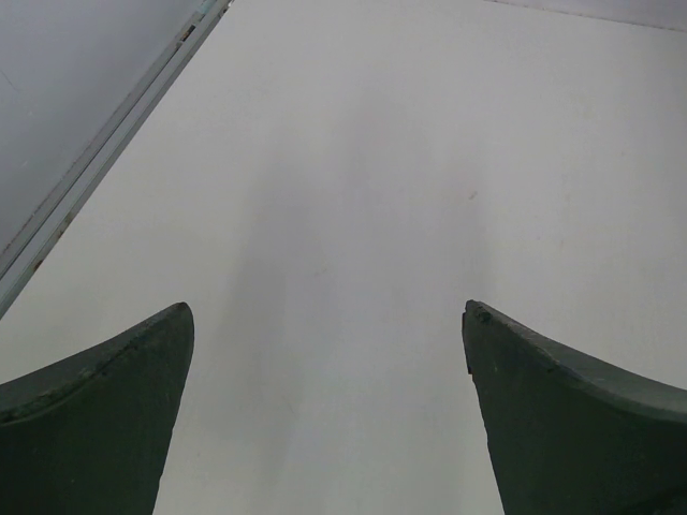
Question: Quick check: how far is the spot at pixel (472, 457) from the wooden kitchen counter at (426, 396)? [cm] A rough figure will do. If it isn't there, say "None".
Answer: None

Question: Give the pixel coordinates of a white counter. If it isn't there, say "None".
Answer: (390, 151)

